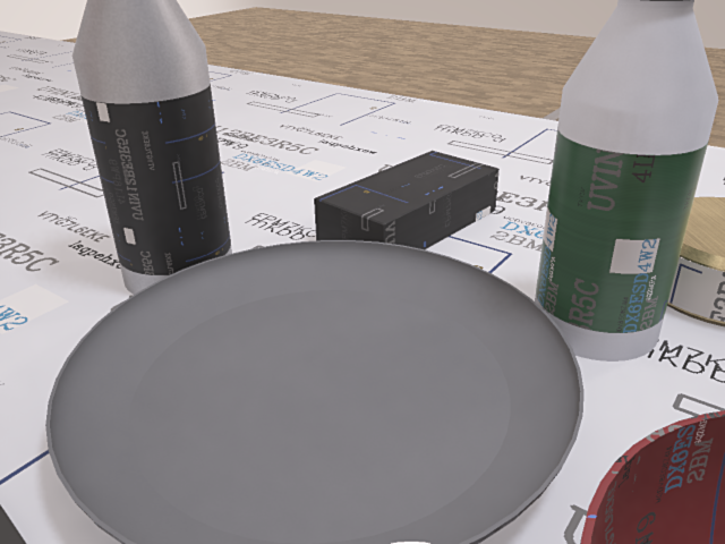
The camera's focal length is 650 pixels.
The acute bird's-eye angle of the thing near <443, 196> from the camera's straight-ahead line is 44°.
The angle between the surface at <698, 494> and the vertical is 15°.
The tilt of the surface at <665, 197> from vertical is 0°.
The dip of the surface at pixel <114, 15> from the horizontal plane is 64°.
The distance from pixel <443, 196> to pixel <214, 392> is 0.18 meters.
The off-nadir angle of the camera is 61°.
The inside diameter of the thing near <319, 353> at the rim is 0.20 meters.
